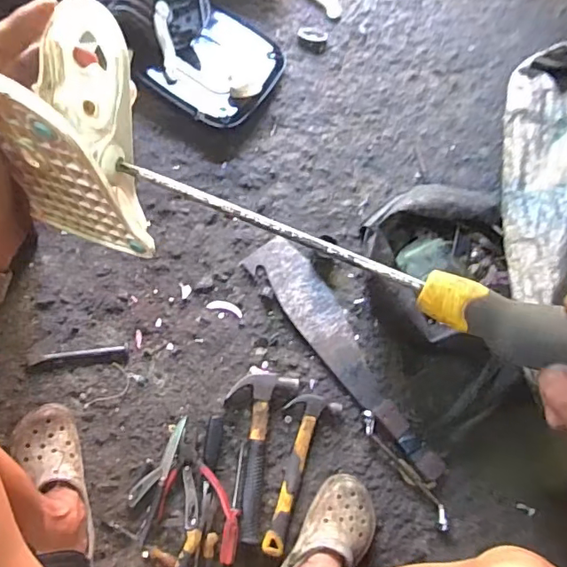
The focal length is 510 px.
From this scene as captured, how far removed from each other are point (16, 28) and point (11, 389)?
691mm

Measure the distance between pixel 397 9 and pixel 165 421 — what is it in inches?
41.21

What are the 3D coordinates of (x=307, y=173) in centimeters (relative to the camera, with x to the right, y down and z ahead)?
(4.4, -21.6, 108.3)

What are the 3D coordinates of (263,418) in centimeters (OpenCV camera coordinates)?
(-3.5, 23.6, 87.2)

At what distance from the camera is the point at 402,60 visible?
4.007ft

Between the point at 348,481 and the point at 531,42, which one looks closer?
the point at 348,481

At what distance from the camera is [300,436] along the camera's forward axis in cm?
88.1

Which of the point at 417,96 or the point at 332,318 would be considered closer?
the point at 332,318

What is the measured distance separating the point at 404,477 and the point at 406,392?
0.510 feet

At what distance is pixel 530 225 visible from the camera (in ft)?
2.924

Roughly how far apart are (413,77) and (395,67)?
4.4 cm

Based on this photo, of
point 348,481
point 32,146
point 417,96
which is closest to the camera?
point 32,146

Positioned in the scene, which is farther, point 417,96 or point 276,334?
point 417,96

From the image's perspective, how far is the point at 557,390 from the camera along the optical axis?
24.8cm

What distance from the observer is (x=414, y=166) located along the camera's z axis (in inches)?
44.28

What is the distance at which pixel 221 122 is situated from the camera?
41.03 inches

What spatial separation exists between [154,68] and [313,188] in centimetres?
39.0

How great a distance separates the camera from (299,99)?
3.721ft

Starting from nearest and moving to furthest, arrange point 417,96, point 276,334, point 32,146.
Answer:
point 32,146, point 276,334, point 417,96

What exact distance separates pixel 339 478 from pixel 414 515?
0.157 metres

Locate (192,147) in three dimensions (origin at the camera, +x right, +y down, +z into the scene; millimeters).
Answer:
(-185, -265, 1045)

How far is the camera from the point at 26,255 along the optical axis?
0.891 metres

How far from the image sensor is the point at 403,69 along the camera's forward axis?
3.990 feet
